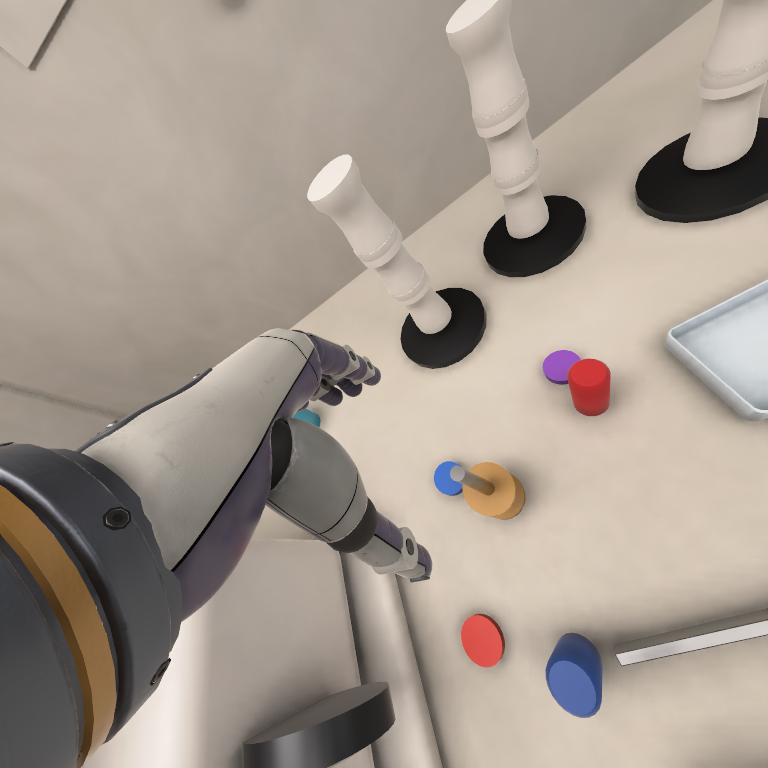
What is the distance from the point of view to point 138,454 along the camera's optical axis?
0.07 metres

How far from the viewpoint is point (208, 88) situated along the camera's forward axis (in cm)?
110.3

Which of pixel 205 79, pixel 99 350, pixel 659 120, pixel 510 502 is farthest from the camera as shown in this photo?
pixel 99 350

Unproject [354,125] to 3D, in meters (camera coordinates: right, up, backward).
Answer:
(-0.121, 1.060, -1.291)

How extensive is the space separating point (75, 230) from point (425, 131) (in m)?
1.55

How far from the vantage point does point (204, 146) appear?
4.005ft

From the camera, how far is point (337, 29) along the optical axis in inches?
42.29

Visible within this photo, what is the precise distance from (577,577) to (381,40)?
1.65 metres

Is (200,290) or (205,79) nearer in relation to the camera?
(205,79)

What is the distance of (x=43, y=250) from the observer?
1.35 metres

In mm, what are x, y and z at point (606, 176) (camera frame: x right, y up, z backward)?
(408, 380, -577)

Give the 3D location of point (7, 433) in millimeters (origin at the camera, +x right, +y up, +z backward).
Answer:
(-2045, -269, -1710)

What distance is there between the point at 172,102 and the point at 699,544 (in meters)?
1.77

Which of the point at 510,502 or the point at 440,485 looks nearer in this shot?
the point at 510,502

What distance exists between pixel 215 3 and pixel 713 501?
1688 millimetres

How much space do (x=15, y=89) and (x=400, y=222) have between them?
4.661 feet

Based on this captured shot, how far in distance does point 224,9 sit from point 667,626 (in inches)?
69.00

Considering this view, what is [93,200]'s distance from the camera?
1261 mm

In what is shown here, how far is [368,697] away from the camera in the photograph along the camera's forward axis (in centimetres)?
29.0

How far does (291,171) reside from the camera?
4.456ft

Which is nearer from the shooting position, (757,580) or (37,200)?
(757,580)

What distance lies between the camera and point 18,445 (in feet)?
0.19

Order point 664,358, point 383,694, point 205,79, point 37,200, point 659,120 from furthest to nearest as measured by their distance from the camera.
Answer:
point 37,200, point 205,79, point 659,120, point 664,358, point 383,694
